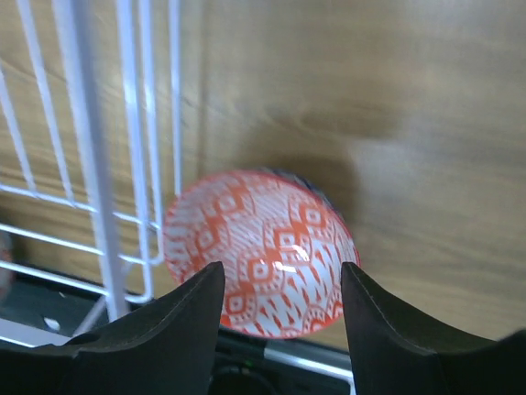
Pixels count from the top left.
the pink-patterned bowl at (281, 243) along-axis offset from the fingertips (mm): 55
